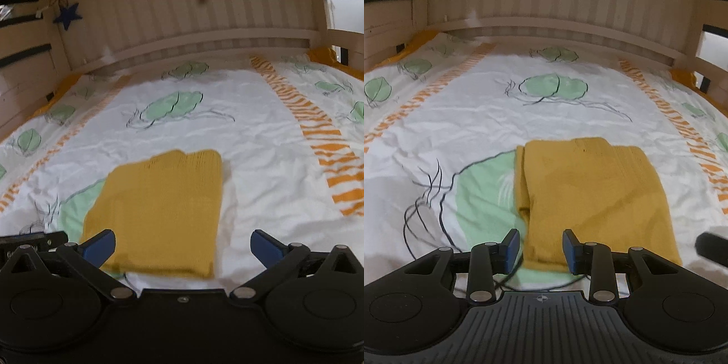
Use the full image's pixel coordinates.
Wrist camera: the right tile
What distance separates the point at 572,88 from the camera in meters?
0.632

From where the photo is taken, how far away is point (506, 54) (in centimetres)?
90.7

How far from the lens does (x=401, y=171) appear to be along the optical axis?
10.74 inches

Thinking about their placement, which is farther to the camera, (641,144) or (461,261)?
(641,144)

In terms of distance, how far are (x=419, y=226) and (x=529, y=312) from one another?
19.1 centimetres

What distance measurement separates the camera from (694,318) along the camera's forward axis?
0.040 meters

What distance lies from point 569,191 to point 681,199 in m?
0.204

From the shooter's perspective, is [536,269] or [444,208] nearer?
[536,269]

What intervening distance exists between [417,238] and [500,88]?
560 millimetres

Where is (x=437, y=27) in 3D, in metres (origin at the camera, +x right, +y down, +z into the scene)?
(-0.715, -1.045, 0.955)

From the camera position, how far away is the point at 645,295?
2.21 inches

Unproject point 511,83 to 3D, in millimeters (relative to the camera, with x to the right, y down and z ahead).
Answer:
(-118, -339, 648)

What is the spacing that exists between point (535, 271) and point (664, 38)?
156.9 centimetres

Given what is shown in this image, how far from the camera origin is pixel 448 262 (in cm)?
7.8

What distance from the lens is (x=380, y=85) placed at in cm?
49.6

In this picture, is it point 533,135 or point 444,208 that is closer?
point 444,208

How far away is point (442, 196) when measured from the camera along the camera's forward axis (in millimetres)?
258
